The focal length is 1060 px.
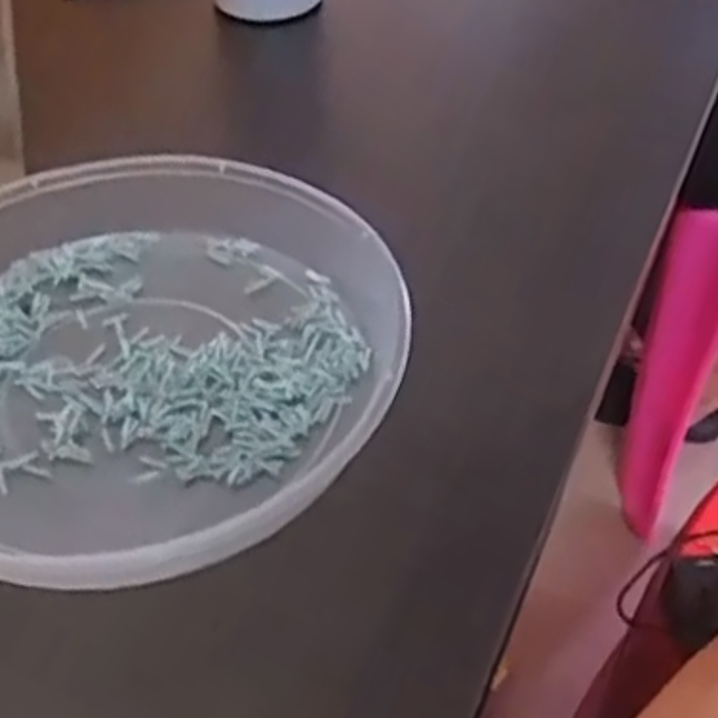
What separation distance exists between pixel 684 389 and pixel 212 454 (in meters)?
0.909

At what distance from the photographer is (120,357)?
0.473m

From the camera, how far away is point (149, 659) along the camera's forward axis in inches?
21.53

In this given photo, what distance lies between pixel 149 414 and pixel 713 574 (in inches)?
16.77

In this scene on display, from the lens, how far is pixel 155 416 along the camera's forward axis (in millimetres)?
446

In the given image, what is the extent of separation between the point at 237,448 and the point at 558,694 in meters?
0.843

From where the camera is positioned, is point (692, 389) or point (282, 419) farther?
point (692, 389)

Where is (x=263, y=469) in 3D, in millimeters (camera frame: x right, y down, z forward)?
(-38, 44, 426)

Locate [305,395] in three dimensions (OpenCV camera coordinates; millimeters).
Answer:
(-23, 15, 452)

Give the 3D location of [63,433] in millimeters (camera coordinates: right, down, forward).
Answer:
(-121, 30, 441)

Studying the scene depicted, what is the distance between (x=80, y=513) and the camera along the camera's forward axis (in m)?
0.415

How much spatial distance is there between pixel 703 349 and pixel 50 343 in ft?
2.917

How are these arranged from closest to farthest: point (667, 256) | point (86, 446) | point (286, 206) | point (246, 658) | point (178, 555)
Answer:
point (178, 555), point (86, 446), point (286, 206), point (246, 658), point (667, 256)

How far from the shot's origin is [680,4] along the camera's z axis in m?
0.732

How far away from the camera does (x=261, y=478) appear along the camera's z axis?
42.4cm

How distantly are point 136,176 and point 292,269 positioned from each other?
0.091 metres

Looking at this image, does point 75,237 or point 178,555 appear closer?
point 178,555

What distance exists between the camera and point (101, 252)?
525 millimetres

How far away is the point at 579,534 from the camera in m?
1.298

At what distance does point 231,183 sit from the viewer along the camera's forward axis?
20.33 inches

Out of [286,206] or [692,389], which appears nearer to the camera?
[286,206]

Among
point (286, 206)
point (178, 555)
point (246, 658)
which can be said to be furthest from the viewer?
point (246, 658)

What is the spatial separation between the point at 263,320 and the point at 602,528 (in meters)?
0.934
